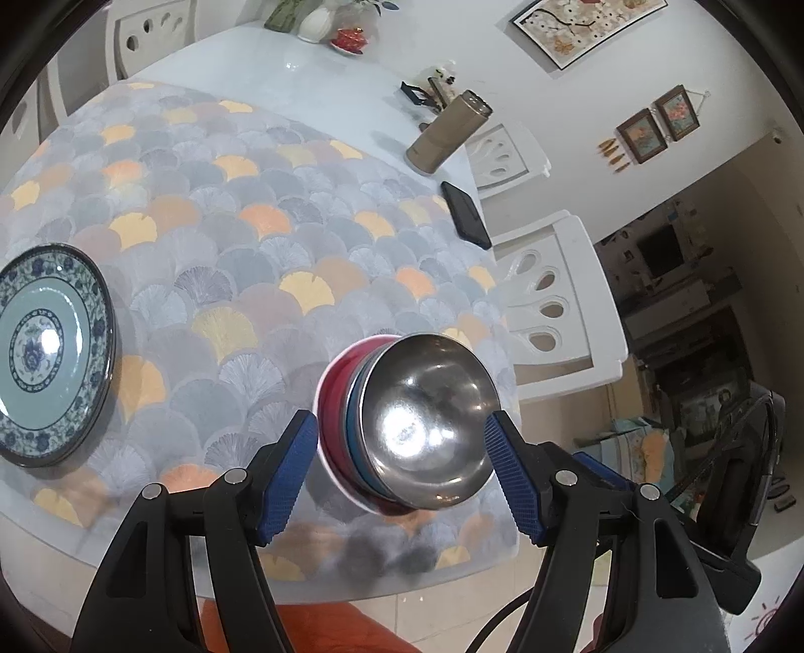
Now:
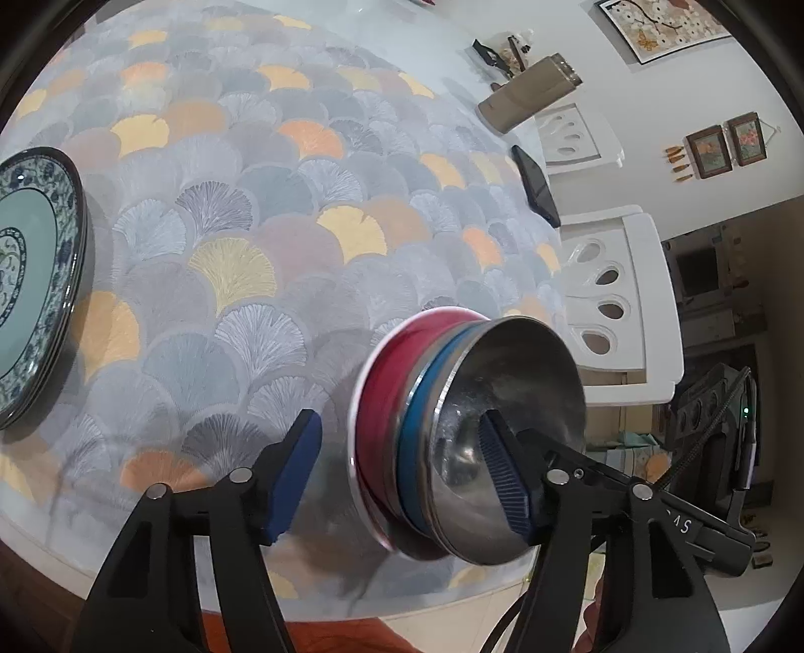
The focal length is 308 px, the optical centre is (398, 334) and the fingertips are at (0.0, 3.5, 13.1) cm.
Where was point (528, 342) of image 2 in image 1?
[434, 350]
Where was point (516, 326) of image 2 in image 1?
[417, 342]
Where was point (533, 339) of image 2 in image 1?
[438, 351]
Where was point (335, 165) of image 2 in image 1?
[286, 239]
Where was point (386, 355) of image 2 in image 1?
[333, 378]
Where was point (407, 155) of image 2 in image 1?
[342, 218]
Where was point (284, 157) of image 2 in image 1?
[247, 239]
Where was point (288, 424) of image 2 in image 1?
[280, 432]
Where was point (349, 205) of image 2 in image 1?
[301, 270]
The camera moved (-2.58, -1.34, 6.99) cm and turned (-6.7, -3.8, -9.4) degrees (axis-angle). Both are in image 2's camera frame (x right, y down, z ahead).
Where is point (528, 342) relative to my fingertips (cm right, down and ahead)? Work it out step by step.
Same point in image 1: (434, 350)
Lens distortion: too large to triangulate
Depth ≈ 15.1 cm
Right of the camera ≈ 6.8 cm
Down from the camera ≈ 0.4 cm
Offset = (right, down, depth) - fingertips = (6.8, 0.4, 15.1) - (0.0, 3.5, 13.1) = (6.8, -3.1, 2.0) cm
Between the fingers? no
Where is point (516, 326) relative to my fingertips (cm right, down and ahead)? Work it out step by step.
Same point in image 1: (417, 342)
Lens distortion: small
With the camera's turn undone = (417, 342) rotated by (6.7, 3.8, 9.4) degrees = (439, 311)
Disparity in x = 439 - 516 = -77 px
Pixels from centre = 439 - 398 = 41 px
Depth = (focal length * move right - pixels from centre * move ahead) / disparity = (308 * (-2.58) - 41 * 6.99) / (-77) = (-794.64 - 286.59) / (-77) = -1081.23 / (-77) = 14.0 cm
Right of the camera ≈ 5.7 cm
Down from the camera ≈ -0.4 cm
Offset = (right, down, depth) - fingertips = (5.7, -0.4, 14.0) - (0.0, 3.5, 13.1) = (5.7, -3.9, 0.9) cm
Between the fingers? no
